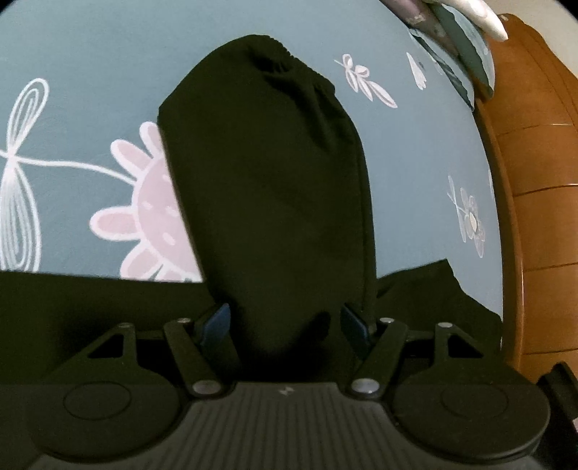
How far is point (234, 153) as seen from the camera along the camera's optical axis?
6.82 inches

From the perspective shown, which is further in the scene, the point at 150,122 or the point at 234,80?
the point at 234,80

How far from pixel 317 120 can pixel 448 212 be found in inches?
12.88

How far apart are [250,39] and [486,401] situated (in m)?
0.280

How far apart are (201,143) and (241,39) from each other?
0.400 feet

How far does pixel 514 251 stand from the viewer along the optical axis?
24.59 inches

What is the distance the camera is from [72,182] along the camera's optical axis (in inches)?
4.62

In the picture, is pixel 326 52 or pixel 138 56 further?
pixel 326 52

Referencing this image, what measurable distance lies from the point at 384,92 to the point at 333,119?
0.636 feet

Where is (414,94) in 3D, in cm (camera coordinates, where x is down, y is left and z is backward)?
(-29.1, -24.8, -42.8)

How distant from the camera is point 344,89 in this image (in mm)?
283

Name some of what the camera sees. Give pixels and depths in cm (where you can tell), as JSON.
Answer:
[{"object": "blue bedsheet", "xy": [90, 54]}, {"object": "pillows", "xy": [458, 40]}, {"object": "black garment", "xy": [274, 203], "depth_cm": 18.4}]

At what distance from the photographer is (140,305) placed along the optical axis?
13.0cm

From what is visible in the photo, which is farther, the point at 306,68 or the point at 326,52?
the point at 326,52

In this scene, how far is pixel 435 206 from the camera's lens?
0.375 m

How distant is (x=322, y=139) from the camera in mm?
216

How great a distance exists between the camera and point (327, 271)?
193 mm

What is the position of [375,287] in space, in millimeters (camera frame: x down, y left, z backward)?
(38, -73, -217)
